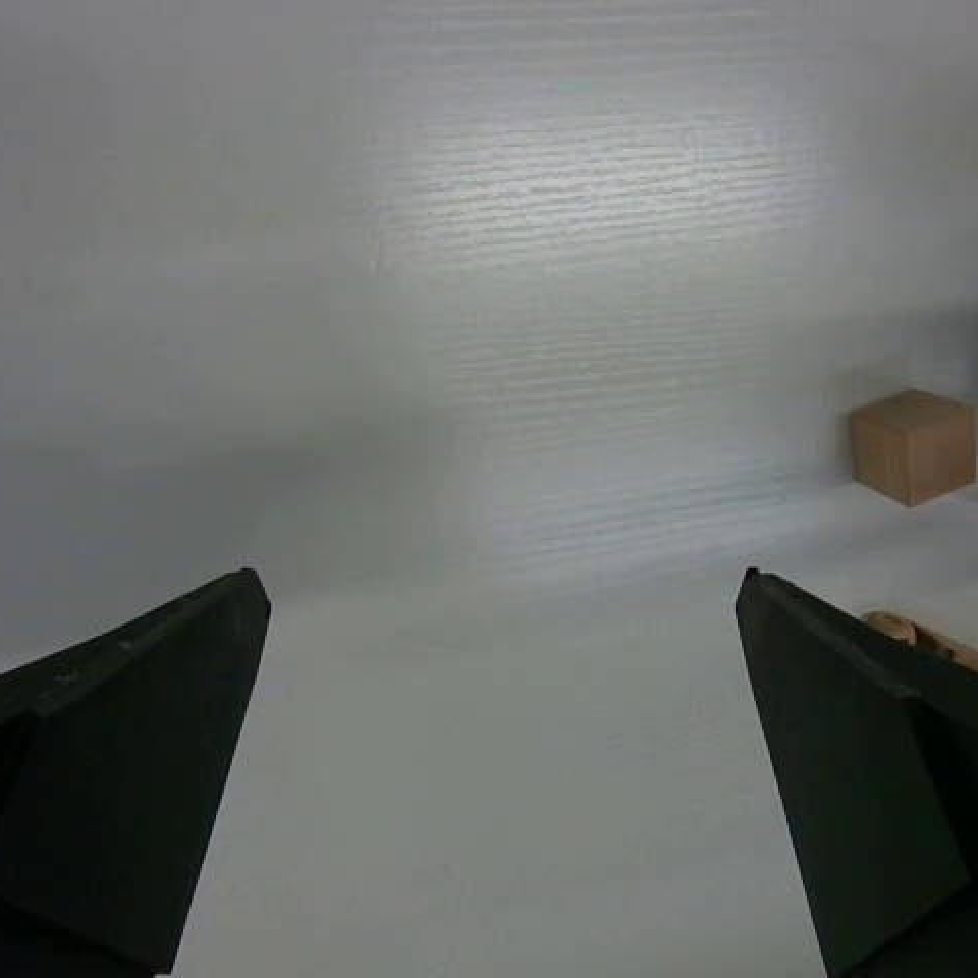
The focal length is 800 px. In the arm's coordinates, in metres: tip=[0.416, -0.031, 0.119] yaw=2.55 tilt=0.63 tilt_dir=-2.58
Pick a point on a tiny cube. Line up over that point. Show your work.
Tiny cube: at (913, 439)
Spot straight below the gripper: (411, 449)
Gap right in the picture ≈ 0.167 m
Gap up in the picture ≈ -0.003 m
Picture right, in the arm's axes = (cos(yaw), sin(yaw)) = (cos(2.55), sin(2.55)) = (-0.830, 0.558)
Picture up, in the arm's axes = (-sin(yaw), cos(yaw)) = (-0.558, -0.830)
Move = gap right × picture right + gap up × picture up = 0.167 × (-0.830, 0.558) + (-0.003) × (-0.558, -0.830) = (-0.137, 0.096) m
Goal = tip + move = (0.416, -0.031) + (-0.137, 0.096) = (0.279, 0.065) m
Length of the move = √((-0.137)² + 0.096²) = 0.167 m
Lined up before moving (within 0.02 m)? 0.167 ≥ 0.02, so no
